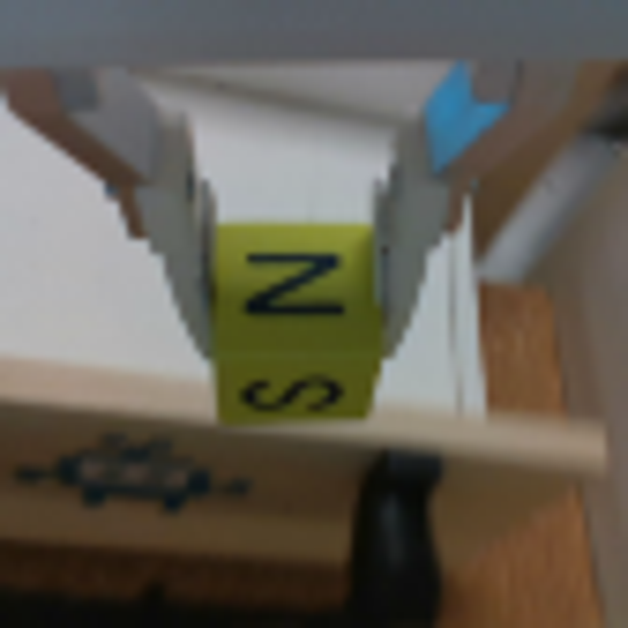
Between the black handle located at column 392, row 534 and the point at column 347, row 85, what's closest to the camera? The black handle located at column 392, row 534.
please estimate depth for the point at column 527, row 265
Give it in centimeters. 68.7 cm.
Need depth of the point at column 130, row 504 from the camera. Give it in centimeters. 33.3 cm.
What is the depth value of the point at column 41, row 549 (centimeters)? 39.6 cm.
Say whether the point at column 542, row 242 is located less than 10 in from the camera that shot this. No.
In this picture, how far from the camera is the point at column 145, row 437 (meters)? 0.276 m.
